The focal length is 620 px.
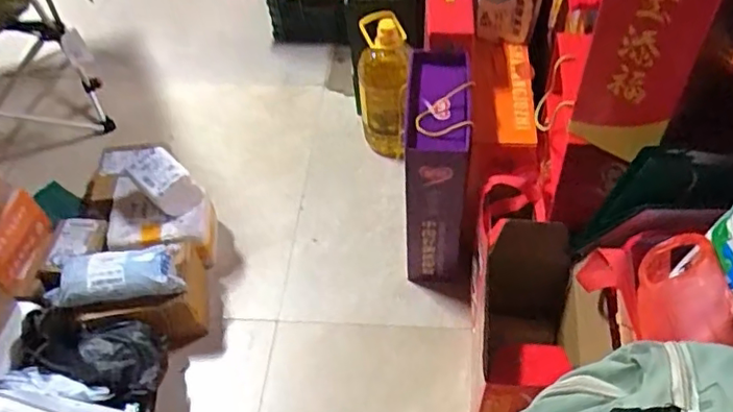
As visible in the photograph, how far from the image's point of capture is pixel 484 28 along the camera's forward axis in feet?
4.479

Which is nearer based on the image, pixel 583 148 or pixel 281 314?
pixel 583 148

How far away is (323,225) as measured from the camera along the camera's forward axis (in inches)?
65.14

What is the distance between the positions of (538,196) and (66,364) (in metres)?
1.018

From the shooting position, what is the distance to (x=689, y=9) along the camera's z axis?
0.700 meters

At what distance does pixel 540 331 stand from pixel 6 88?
2.062 m

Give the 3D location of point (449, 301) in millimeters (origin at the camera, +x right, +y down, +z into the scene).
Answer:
(202, 232, 1452)

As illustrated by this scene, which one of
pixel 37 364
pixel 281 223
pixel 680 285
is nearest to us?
pixel 680 285

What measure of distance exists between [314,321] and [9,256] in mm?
710

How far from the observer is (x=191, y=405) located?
1374 millimetres

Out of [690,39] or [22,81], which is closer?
[690,39]

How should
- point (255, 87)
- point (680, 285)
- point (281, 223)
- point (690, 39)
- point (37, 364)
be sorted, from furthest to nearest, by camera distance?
point (255, 87)
point (281, 223)
point (37, 364)
point (690, 39)
point (680, 285)

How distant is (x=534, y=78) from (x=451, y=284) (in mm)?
503

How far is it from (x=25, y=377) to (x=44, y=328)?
0.341 ft

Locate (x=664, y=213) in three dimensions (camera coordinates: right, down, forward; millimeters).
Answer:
(380, 10, 760)

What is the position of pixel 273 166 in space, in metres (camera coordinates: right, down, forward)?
(-0.252, -0.103, 1.768)

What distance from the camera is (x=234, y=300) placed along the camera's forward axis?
152.9cm

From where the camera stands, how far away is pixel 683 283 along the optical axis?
0.603 metres

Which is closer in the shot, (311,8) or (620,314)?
(620,314)

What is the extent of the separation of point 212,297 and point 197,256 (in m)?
0.128

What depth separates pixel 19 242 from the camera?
1.503 metres

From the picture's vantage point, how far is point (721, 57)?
793 mm

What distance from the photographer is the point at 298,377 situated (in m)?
1.362
